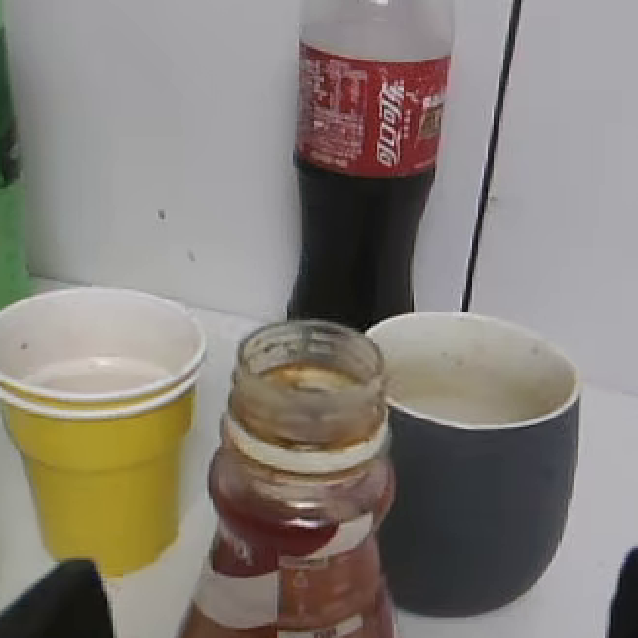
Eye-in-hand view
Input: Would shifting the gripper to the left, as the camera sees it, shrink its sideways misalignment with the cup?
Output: no
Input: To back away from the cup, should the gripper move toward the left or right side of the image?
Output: left
